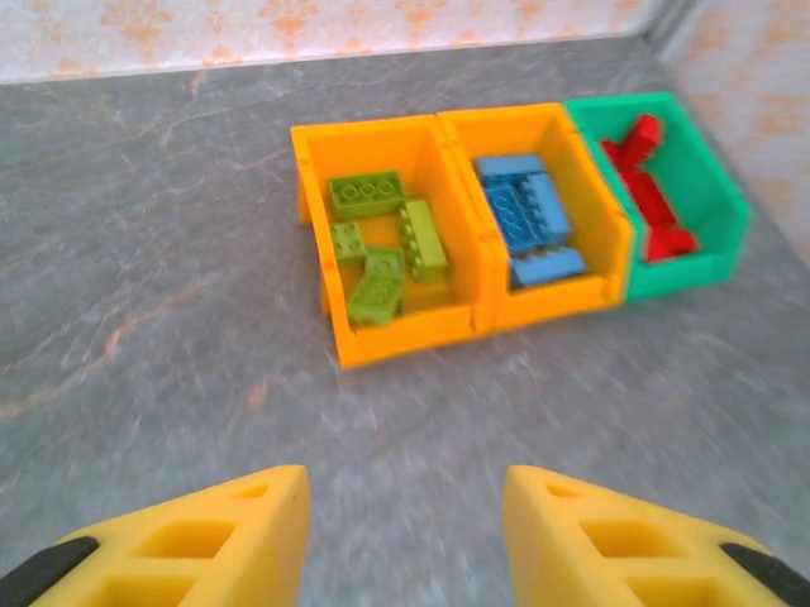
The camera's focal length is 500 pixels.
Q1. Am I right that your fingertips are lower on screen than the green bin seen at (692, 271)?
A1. Yes.

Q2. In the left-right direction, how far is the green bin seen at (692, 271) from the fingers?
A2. 251 mm right.

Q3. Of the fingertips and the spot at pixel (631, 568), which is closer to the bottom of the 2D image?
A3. The spot at pixel (631, 568).

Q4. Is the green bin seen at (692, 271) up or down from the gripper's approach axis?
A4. Down.

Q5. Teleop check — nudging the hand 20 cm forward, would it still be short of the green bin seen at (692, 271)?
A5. Yes.

